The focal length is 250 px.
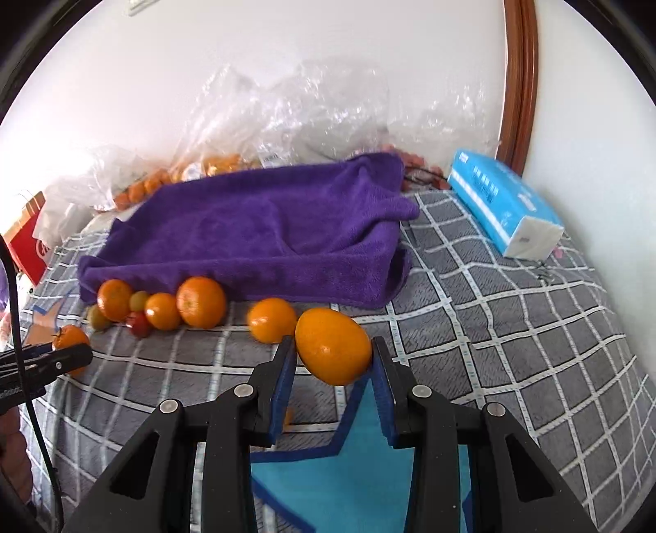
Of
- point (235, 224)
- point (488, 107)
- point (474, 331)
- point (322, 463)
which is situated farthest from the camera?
point (488, 107)

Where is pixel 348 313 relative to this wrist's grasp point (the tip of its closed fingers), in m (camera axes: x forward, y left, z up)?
(0.056, -0.011, 0.012)

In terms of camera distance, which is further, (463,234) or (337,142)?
(337,142)

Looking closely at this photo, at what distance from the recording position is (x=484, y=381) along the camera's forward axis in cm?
12.6

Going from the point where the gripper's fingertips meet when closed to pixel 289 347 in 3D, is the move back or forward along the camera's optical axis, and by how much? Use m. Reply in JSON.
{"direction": "back", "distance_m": 0.027}

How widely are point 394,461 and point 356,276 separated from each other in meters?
0.12

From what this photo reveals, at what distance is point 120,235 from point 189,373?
22.7cm

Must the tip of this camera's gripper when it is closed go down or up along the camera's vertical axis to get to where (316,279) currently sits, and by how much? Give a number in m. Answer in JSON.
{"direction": "up", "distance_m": 0.037}

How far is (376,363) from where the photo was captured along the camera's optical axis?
9.6cm

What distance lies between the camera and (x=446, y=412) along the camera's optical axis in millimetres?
62

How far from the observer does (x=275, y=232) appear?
0.807 ft

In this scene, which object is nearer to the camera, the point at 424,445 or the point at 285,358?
the point at 424,445

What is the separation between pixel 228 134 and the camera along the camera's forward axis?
367mm

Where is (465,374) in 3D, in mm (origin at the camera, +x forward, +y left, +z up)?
(132, -81, -59)

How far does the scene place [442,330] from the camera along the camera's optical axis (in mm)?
158

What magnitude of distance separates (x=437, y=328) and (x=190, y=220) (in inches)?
12.44

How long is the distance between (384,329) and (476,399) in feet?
0.27

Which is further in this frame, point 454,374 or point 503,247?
point 503,247

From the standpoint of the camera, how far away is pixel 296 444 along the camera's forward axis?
11.8 centimetres

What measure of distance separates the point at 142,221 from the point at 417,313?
364 millimetres

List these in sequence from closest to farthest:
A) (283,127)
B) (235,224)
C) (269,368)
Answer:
(269,368) → (235,224) → (283,127)

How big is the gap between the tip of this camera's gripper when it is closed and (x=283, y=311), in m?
0.05

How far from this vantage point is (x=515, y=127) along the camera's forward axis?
36.1 cm

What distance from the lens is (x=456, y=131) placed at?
340mm

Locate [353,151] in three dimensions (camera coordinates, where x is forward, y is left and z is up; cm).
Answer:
(34.1, -3.0, 19.0)

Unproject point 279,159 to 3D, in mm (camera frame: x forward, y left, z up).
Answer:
(347, 82, 182)

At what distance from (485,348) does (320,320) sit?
0.407 ft
